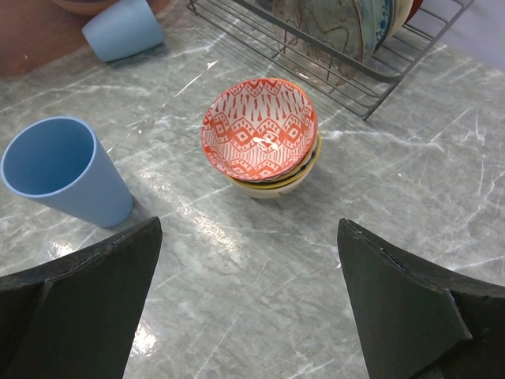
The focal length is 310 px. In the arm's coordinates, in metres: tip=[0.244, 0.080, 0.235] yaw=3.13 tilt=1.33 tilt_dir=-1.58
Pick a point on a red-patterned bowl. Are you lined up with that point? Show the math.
Red-patterned bowl: pixel (260, 125)
Where the gripper would land if it went straight down: (258, 292)
Error right in the picture ≈ 0.004 m
Error up in the picture ≈ 0.176 m
Picture right, in the arm's axes = (cos(yaw), sin(yaw)) = (cos(3.13), sin(3.13)) = (-1.000, 0.012)
Picture up, in the arm's axes = (-sin(yaw), cos(yaw)) = (-0.012, -1.000)
Move = error right × picture right + error up × picture up = 0.004 × (-1.000, 0.012) + 0.176 × (-0.012, -1.000) = (-0.006, -0.176) m
Target = tip + move = (0.244, 0.080) + (-0.006, -0.176) = (0.238, -0.096) m
Distance to move = √((-0.006)² + (-0.176)²) = 0.176 m
Lined up (within 0.02 m)? 0.176 ≥ 0.02, so no
